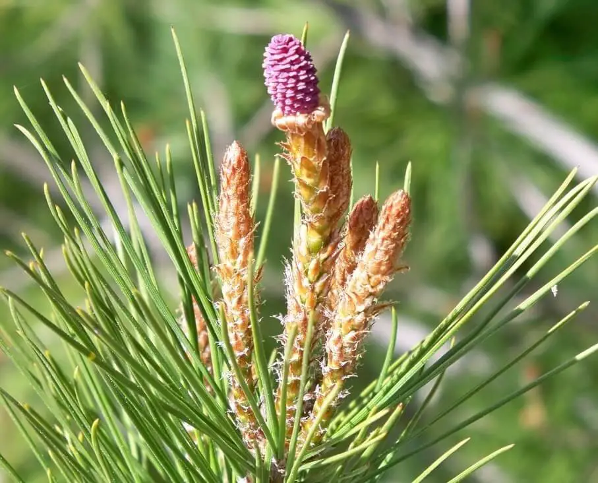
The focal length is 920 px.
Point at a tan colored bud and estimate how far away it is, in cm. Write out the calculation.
Pixel: (235, 276)
Edge pixels: (233, 144), (248, 445)
Size in pixels = √((248 - 233)² + (445 - 144)²) = 301 px
Real size ≈ 5.0 cm
Distance = focal length × real size / size in pixels = 920 × 5.0 / 301 = 15.3 cm
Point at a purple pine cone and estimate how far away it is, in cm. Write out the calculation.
Pixel: (291, 76)
Edge pixels: (278, 35), (302, 113)
Size in pixels = √((302 - 278)² + (113 - 35)²) = 82 px
Real size ≈ 1.2 cm
Distance = focal length × real size / size in pixels = 920 × 1.2 / 82 = 13.5 cm
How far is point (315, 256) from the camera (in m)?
0.150
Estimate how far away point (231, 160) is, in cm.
15.0
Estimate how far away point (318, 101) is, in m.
0.139
